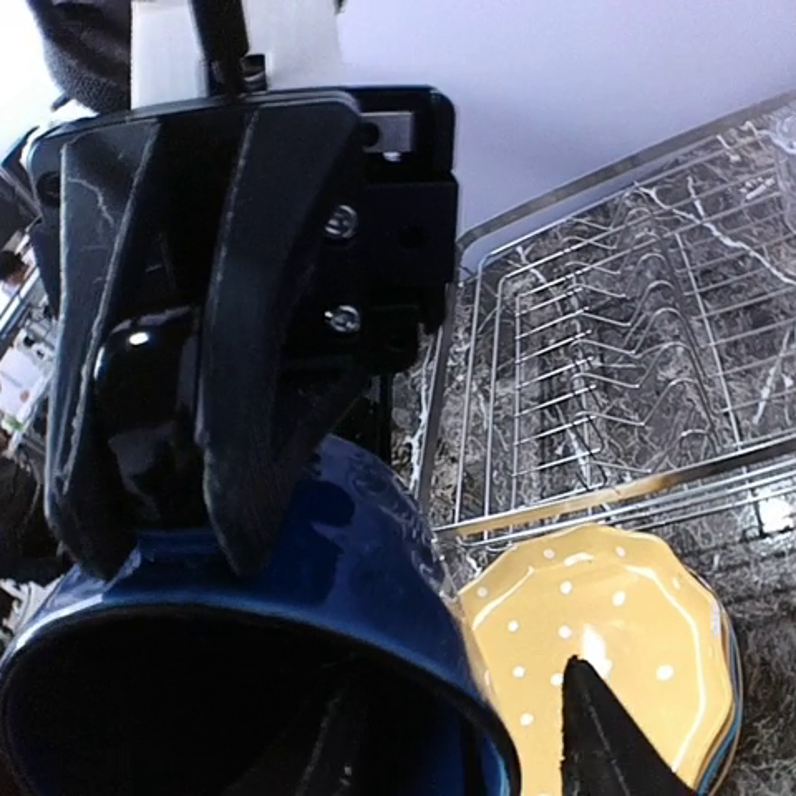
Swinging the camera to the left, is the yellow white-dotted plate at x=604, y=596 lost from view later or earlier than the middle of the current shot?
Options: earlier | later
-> earlier
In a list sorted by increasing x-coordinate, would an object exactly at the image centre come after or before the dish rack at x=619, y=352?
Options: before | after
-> before
